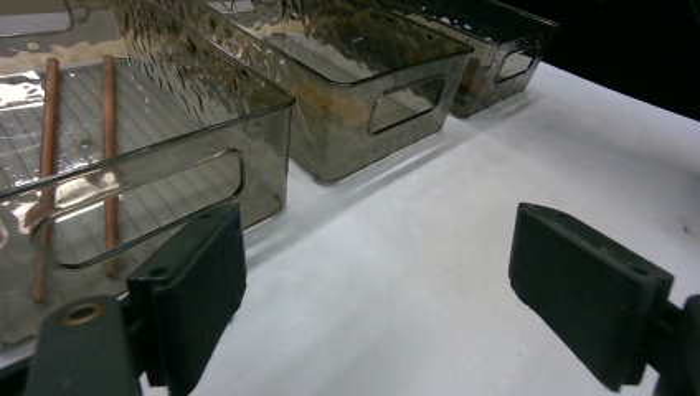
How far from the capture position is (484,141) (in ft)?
1.099

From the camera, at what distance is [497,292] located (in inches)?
8.15

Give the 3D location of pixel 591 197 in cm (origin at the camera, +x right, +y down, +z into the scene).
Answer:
(20.0, -0.1, 29.5)

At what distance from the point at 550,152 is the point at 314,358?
0.295m

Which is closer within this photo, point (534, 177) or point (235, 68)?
point (235, 68)

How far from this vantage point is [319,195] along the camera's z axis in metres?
0.246

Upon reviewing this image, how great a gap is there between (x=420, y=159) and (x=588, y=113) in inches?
10.50

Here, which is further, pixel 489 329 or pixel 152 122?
pixel 152 122

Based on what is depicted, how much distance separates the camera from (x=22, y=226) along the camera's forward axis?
11.9cm

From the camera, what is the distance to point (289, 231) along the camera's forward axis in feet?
0.714

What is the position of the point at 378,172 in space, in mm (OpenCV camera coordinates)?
(22, -20, 274)

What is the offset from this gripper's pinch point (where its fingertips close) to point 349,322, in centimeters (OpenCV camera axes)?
(-1.0, 5.5, 6.6)

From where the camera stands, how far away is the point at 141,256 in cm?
16.4

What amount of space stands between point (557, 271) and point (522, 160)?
26.9cm

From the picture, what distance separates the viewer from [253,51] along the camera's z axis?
245 mm

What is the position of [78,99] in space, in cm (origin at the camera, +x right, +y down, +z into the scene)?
(-21.6, -7.8, 28.2)

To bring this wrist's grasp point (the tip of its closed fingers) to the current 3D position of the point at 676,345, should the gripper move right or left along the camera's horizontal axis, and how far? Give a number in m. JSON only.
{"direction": "right", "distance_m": 0.044}

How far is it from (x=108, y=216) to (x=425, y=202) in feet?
0.647

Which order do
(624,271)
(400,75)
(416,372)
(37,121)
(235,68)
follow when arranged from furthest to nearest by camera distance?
1. (37,121)
2. (400,75)
3. (235,68)
4. (416,372)
5. (624,271)

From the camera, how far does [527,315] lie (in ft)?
0.650

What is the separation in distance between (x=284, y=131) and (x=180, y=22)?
0.126 m

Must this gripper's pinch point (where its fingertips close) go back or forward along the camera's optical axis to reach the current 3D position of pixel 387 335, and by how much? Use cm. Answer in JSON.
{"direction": "forward", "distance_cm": 6.4}

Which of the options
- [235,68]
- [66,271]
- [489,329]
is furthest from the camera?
[235,68]

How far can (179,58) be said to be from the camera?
0.259m

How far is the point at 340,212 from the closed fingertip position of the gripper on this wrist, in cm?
12.5

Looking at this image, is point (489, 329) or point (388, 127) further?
point (388, 127)
